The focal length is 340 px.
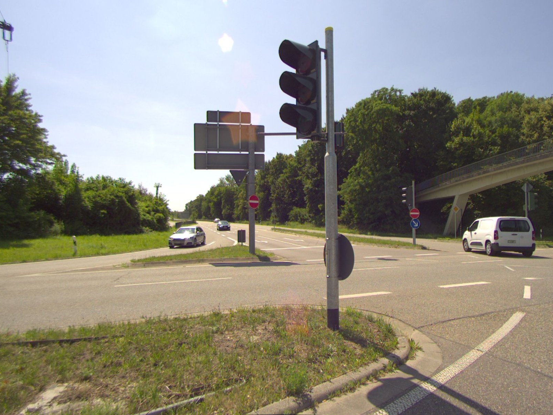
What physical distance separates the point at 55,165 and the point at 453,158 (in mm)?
41903

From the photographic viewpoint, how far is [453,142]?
4081cm

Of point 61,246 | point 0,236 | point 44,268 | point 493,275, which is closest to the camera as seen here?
point 493,275

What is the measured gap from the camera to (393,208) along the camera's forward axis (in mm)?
41440

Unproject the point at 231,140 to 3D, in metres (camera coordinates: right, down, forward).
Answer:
(-2.04, -2.96, 15.67)

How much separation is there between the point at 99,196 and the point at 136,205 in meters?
4.44

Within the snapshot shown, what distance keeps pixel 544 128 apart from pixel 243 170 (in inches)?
1599

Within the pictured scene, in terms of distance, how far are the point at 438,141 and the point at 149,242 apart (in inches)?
1525

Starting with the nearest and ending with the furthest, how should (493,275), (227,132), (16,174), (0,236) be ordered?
(493,275) < (227,132) < (0,236) < (16,174)

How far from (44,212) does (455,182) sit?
125 feet

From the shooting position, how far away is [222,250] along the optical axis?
15.9 m

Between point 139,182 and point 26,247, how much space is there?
25258 mm

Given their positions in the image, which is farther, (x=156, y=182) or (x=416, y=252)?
(x=156, y=182)

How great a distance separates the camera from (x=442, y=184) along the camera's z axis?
37998 mm

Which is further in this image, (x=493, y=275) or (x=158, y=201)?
(x=158, y=201)

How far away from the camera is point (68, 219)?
27211 millimetres

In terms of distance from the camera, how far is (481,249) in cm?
1830

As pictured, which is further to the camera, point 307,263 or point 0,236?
point 0,236

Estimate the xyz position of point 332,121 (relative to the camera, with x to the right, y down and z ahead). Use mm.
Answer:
(728, -1072, 4435)

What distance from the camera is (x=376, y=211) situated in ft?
138

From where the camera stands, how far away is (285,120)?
4.35m

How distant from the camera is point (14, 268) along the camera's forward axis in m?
11.9

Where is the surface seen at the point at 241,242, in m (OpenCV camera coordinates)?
(-2.23, 2.14, 21.86)
